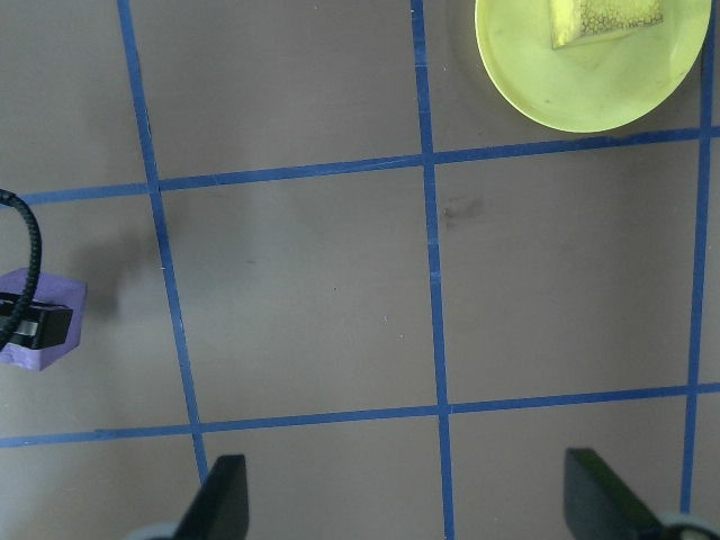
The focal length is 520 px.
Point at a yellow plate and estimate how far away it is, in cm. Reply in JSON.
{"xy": [591, 87], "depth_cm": 43.6}
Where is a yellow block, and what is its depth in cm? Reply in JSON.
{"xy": [581, 21], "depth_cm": 42.5}
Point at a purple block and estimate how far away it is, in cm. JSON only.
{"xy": [56, 289], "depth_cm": 44.4}
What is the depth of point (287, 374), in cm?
50.5
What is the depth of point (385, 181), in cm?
46.1
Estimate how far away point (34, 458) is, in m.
0.532
